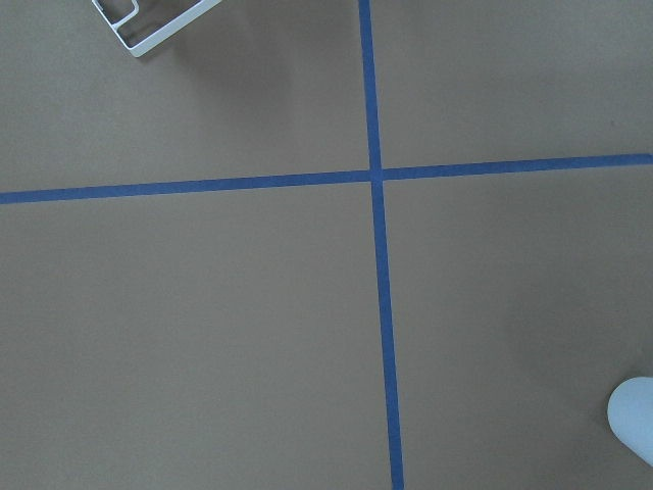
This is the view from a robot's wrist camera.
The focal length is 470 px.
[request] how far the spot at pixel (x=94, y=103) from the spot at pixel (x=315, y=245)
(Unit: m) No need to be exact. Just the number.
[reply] 0.23
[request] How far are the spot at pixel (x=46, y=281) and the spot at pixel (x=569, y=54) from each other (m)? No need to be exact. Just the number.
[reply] 0.49
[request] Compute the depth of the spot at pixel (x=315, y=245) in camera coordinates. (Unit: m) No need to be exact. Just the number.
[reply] 0.40
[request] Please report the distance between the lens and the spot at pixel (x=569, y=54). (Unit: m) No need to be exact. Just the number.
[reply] 0.41
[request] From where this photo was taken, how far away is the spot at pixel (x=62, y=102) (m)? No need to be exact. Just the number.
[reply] 0.42
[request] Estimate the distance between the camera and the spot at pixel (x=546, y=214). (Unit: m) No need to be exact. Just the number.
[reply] 0.40
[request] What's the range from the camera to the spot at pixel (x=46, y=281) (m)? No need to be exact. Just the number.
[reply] 0.41
